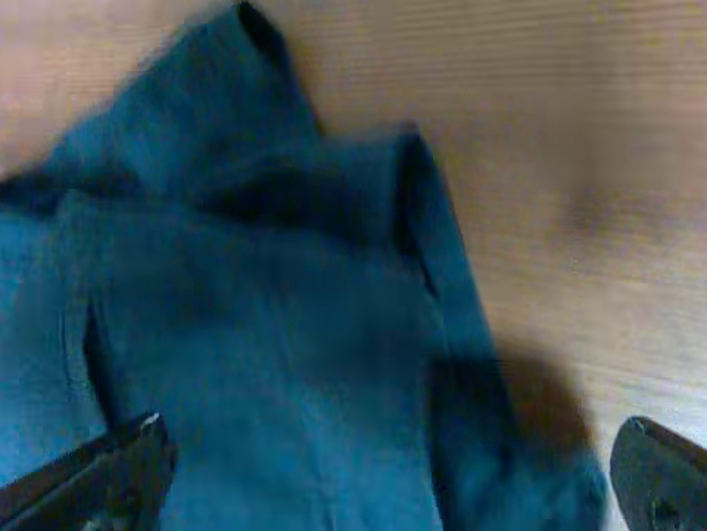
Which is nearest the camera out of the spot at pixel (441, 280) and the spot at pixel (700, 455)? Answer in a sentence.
The spot at pixel (700, 455) is closer.

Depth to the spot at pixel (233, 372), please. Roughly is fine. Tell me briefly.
Close to 17 centimeters.

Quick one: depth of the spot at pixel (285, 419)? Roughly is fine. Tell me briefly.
Roughly 16 centimeters from the viewpoint.

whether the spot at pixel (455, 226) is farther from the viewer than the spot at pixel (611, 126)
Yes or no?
Yes.

